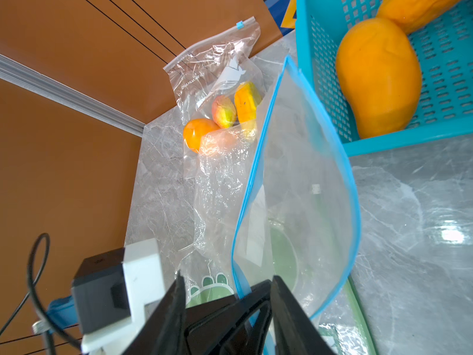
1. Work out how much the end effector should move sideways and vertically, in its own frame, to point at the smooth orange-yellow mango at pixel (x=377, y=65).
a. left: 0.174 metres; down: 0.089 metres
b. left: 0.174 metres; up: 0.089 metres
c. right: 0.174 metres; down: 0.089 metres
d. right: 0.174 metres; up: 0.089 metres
d
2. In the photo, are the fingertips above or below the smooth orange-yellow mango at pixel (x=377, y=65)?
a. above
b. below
b
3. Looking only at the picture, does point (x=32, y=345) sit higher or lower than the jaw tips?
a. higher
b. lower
b
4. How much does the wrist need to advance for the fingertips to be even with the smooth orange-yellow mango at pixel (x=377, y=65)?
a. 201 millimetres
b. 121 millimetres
a
